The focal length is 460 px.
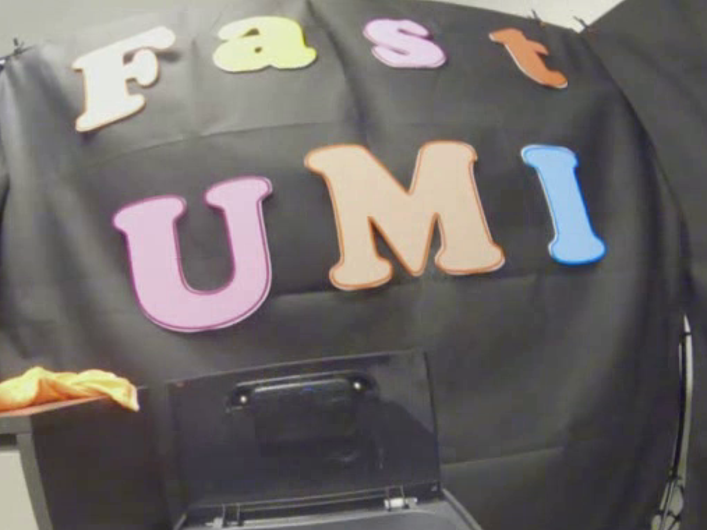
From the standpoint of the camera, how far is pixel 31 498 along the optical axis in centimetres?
23.0

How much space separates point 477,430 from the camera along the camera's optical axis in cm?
79.2

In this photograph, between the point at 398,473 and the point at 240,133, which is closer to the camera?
the point at 398,473

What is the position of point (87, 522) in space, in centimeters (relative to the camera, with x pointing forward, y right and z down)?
(28.0, -22.3, 24.6)

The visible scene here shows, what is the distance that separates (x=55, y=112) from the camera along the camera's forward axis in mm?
870

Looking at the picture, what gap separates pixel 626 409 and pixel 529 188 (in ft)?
1.866

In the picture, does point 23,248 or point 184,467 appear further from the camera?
point 23,248

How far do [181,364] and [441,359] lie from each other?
0.478 m

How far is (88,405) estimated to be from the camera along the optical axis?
13.73 inches

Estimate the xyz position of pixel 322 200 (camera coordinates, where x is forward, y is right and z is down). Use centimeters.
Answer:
(85.1, -5.2, -14.0)

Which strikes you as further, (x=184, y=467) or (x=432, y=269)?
(x=432, y=269)

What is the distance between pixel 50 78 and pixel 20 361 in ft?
2.690

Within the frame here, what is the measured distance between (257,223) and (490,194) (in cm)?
46.6

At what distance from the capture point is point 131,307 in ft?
2.592

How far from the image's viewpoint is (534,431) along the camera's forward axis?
80.4 cm

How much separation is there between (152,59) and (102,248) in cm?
55.2

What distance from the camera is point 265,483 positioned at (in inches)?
20.92

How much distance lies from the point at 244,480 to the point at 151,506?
5.32 inches

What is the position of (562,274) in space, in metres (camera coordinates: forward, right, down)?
(0.886, 0.436, -0.005)

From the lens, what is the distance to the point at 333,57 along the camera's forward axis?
95.3cm

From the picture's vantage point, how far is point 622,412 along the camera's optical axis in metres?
0.839
